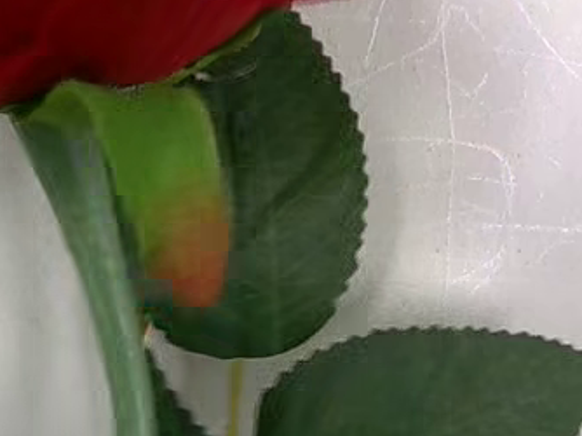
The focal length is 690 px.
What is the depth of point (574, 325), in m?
0.126
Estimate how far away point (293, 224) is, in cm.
11.6
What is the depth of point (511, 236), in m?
0.124
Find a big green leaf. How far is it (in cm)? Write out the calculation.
Location: (293, 157)
Edges: (232, 358), (311, 35)
Size in pixels = √((311 − 232)² + (358 − 35)²) = 333 px
Physical size ≈ 5.8 cm
Distance = focal length × physical size ÷ size in pixels = 690 × 5.8 ÷ 333 = 12.0 cm
